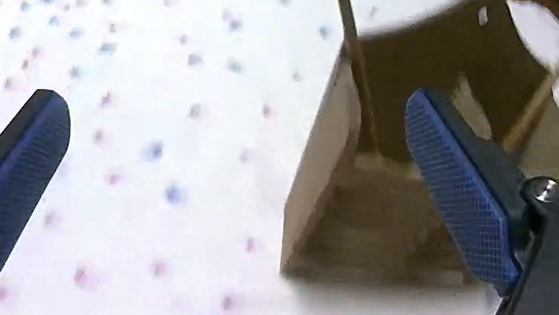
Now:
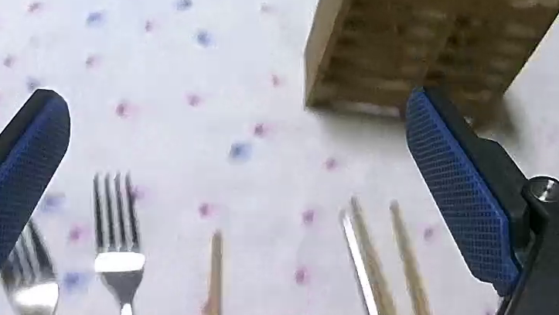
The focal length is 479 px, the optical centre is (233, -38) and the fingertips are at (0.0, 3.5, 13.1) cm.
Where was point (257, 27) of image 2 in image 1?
[233, 179]
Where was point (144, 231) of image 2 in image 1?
out of view
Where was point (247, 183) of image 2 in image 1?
out of view
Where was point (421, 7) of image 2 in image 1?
[415, 194]
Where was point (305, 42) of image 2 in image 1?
[284, 200]
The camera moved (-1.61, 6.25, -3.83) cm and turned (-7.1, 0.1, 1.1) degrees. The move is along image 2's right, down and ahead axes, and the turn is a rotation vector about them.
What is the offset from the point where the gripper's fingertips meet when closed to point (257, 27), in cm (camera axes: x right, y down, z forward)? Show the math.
In image 1: (233, 179)
Lens distortion: too large to triangulate
Depth by eye ≈ 36.5 cm
Right of the camera = (x - centre x) * depth / focal length = (257 - 233) * 36.5 / 479 = 1.8 cm
Down from the camera = (y - centre y) * depth / focal length = (27 - (-38)) * 36.5 / 479 = 5.0 cm
Offset = (right, down, depth) - fingertips = (1.8, 5.0, 36.5) - (0.0, 3.5, 13.1) = (1.8, 1.5, 23.4) cm
Between the fingers? no
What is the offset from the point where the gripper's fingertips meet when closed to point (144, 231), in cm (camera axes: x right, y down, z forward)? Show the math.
In image 1: out of view, so can't triangulate
Depth by eye ≈ 21.5 cm
Right of the camera ≈ -4.5 cm
Down from the camera ≈ 13.7 cm
Offset = (right, down, depth) - fingertips = (-4.5, 13.7, 21.5) - (0.0, 3.5, 13.1) = (-4.5, 10.2, 8.4) cm
Between the fingers? no
